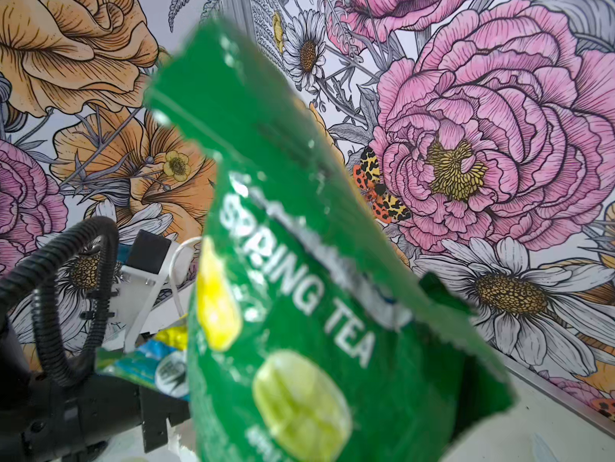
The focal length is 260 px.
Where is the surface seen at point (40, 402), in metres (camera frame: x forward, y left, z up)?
(0.164, 0.164, -0.099)

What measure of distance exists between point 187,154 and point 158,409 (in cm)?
53.8

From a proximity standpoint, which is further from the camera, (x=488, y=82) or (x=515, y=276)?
(x=515, y=276)

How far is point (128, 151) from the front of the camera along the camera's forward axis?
1.744ft

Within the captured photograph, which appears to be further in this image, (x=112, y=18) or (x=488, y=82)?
(x=112, y=18)

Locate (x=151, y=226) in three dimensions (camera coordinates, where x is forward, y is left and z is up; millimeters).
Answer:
(614, 355, 7)

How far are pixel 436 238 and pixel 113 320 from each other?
486 millimetres

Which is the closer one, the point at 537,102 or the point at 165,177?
the point at 537,102

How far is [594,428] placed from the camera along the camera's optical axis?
1.218ft

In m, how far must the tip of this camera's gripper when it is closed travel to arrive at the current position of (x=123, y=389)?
0.169

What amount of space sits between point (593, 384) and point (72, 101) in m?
0.958

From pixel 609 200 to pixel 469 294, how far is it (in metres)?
0.251

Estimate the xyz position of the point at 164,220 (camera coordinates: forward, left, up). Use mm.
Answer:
(628, 333, 20)

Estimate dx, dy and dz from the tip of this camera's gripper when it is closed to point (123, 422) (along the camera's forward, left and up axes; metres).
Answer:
(0.089, 0.132, -0.069)

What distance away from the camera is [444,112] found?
1.244 ft

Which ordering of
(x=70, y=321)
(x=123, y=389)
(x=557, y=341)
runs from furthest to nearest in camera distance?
(x=70, y=321) > (x=557, y=341) > (x=123, y=389)

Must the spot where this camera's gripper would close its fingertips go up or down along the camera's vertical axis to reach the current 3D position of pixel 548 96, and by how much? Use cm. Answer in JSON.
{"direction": "up", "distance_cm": 20.1}

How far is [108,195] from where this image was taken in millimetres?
535

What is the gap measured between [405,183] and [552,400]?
44.4 centimetres

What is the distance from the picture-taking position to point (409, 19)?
0.364 meters

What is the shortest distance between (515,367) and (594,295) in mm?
206

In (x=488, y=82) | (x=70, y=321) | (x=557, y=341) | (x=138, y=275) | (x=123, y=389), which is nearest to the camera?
(x=123, y=389)

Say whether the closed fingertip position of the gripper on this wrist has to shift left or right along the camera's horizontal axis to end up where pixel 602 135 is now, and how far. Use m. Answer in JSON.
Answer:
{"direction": "right", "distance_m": 0.322}

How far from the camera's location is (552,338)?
1.311 ft

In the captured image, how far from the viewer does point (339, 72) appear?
0.481 meters

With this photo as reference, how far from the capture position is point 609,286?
31.6 centimetres

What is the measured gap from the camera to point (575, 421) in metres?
0.379
